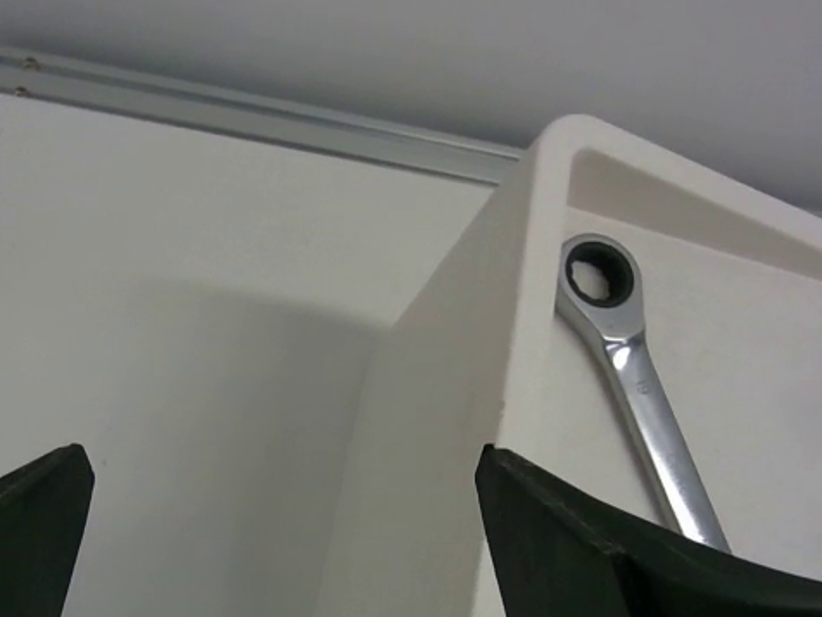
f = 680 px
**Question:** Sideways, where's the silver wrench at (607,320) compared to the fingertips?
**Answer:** Roughly 121 mm to the right.

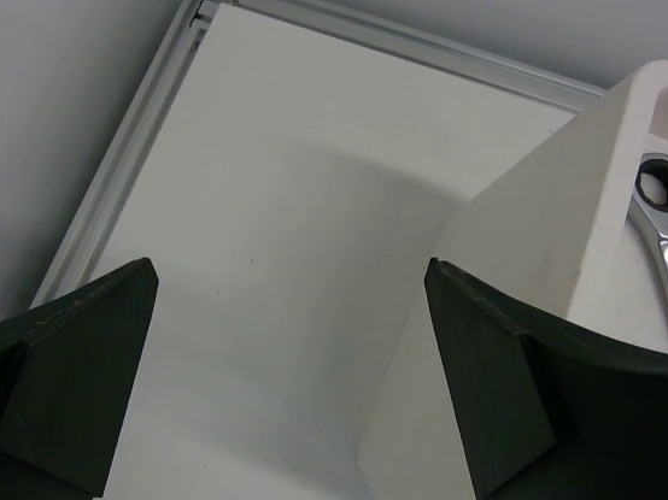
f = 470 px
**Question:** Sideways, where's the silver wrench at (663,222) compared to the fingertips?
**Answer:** Roughly 181 mm to the right.

